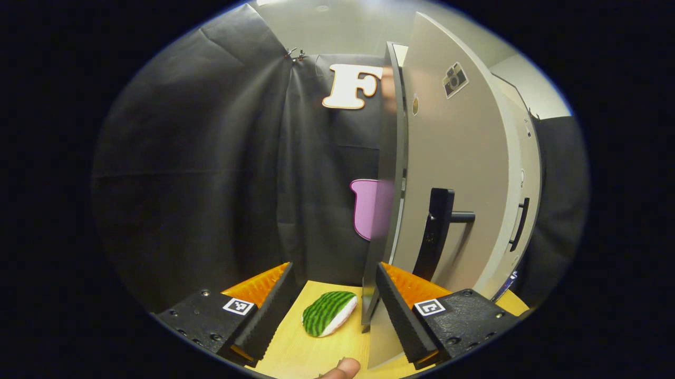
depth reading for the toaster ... Not in frame
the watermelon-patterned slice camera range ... 401 mm
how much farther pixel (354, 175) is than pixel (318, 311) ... 259 mm
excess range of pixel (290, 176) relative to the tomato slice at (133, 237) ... No tomato slice visible
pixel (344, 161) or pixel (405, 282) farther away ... Pixel (344, 161)
